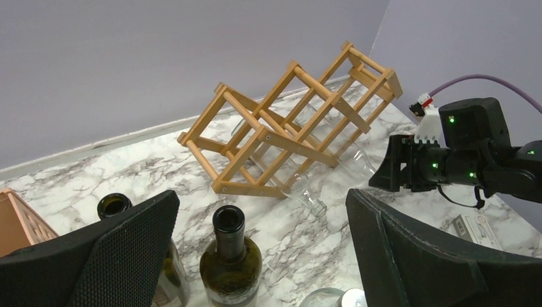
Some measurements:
Q1. Depth to pixel (31, 215), please.
A1. Approx. 303 mm.

Q2. What's the 3D distance pixel (375, 273) to the dark wine bottle at (232, 264)?
A2. Approx. 235 mm.

Q3. is pixel (287, 206) behind the dark wine bottle at (232, 264) depth-wise
Return a boolean.
A3. True

Q4. Order pixel (389, 193) and pixel (119, 33) by distance to the camera: which is closest?
A4. Pixel (119, 33).

Q5. Compute the norm of the vector from pixel (2, 129) to pixel (287, 206).
A5. Approx. 571 mm.

